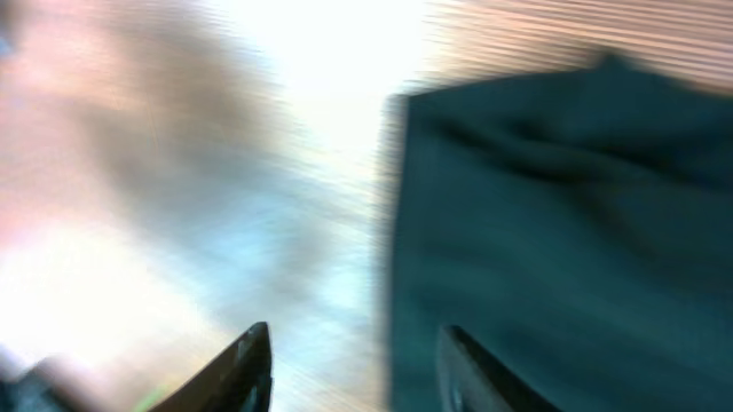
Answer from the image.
What's the distance from my viewpoint to the point at [575, 136]? Measure in inches. Round it. Answer in a sentence.
Answer: Seen from the camera, the point at [575, 136] lies at a depth of 5 inches.
Distance from camera to the point at [593, 277]: does it exceed 3 inches? Return a boolean.
Answer: True
Let me know the depth of the point at [79, 375]. Measure in inches. Round it. Answer in a sentence.
Answer: The point at [79, 375] lies at roughly 15 inches from the camera.
The point at [499, 18] vs the point at [332, 256], which is nearer the lens? Answer in a sentence.
Answer: Between the point at [499, 18] and the point at [332, 256], the one closer to the camera is the point at [499, 18].
